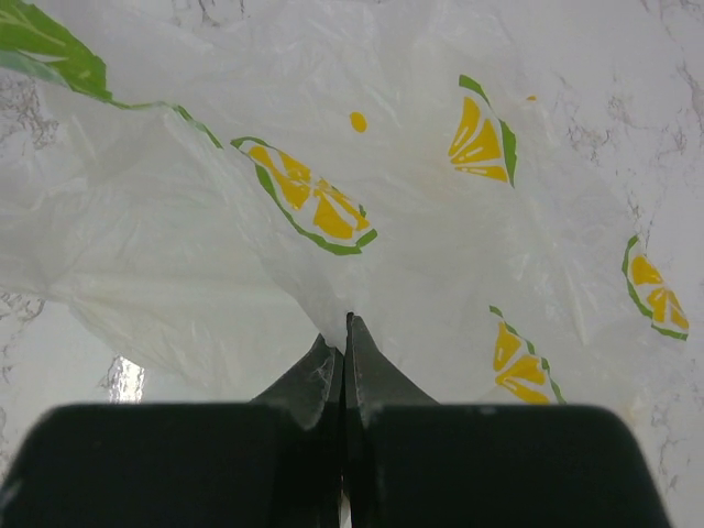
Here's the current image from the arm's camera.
farther object (point 668,448 | point 272,186): Point 668,448.
estimated 3D distance, point 272,186 to point 668,448: 38.8 centimeters.
point 235,188 camera range: 28.0 centimeters.
Euclidean point 670,260–point 235,188: 36.4 centimeters.
closest to lens, point 603,168 or point 317,216: Point 317,216.
point 468,31 distance to camera: 33.0 centimeters.
estimated 3D distance, point 317,216 to point 603,168: 25.1 centimeters.
camera-to-point 670,260 distance: 36.7 centimeters.
